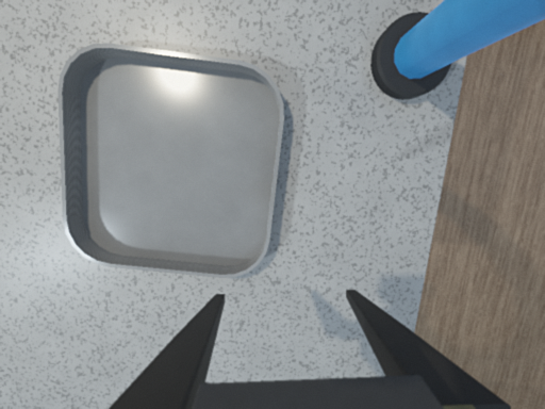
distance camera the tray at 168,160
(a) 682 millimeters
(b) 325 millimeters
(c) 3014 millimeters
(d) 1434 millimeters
b
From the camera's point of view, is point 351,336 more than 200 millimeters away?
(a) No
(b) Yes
b
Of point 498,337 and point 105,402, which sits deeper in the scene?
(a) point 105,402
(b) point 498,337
b
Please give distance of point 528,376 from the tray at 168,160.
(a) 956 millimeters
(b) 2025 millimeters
b
